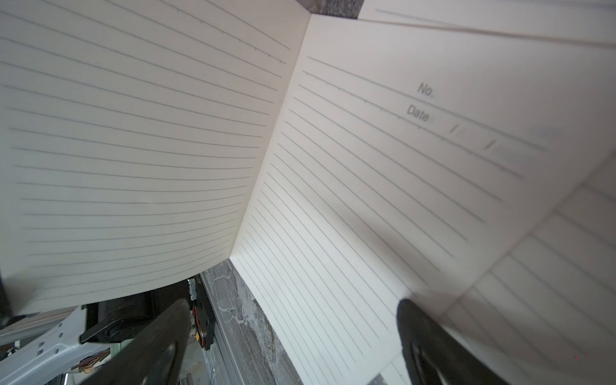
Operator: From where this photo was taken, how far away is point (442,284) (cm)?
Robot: 8.5 cm
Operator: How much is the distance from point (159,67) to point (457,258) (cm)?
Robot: 14.9 cm
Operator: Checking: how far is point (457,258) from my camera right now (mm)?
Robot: 81 mm
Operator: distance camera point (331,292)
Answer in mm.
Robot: 133 mm
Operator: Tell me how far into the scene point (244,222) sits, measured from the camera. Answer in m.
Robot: 0.220 m
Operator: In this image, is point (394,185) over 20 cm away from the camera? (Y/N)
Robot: N
